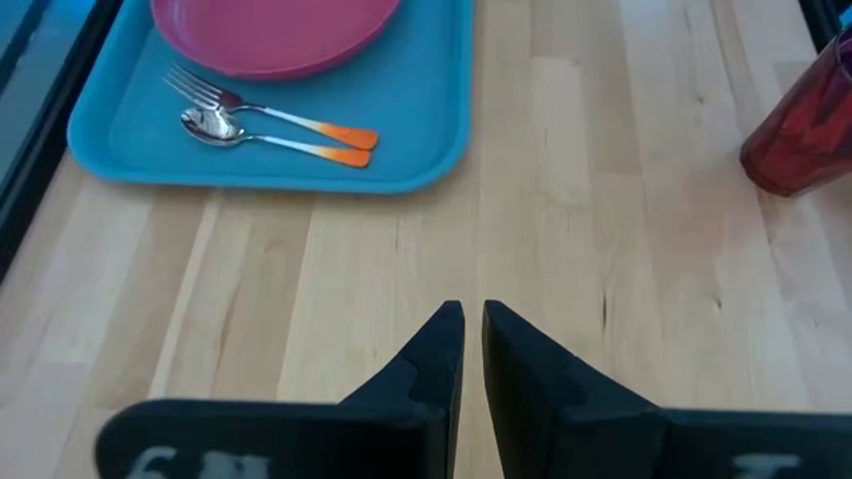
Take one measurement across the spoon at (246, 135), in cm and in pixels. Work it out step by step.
True span: about 16.7 cm
Edge pixels: (181, 119), (364, 165)
Span in the image = sqrt((364 - 181)^2 + (165 - 119)^2) = 189 px
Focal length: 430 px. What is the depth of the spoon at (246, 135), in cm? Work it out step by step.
Distance from the camera = focal length * true span / span in the image = 430 * 16.7 / 189 = 38.0 cm
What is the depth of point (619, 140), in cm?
39.3
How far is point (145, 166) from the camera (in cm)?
37.9
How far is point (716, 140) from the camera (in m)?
0.39
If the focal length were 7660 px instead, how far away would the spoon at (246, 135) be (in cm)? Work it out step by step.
Distance from the camera = focal length * true span / span in the image = 7660 * 16.7 / 189 = 676.8 cm
